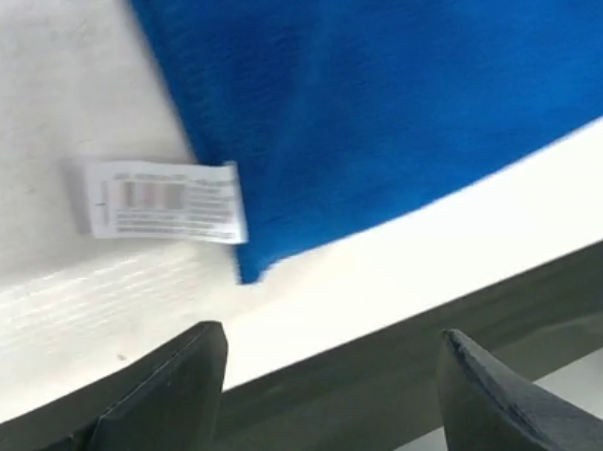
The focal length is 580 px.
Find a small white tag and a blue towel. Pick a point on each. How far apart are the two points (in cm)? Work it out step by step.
Small white tag: pixel (139, 198), depth ≈ 15.1 cm
Blue towel: pixel (372, 63), depth ≈ 14.9 cm
Difference across the image ≈ 7.1 cm
Depth difference = 15.1 - 14.9 = 0.2 cm
Straight-line distance = sqrt(difference across the image^2 + depth difference^2) = sqrt(7.1^2 + 0.2^2) = 7.1 cm
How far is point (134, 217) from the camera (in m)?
0.154
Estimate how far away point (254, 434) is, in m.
0.264
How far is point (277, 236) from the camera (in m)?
0.177
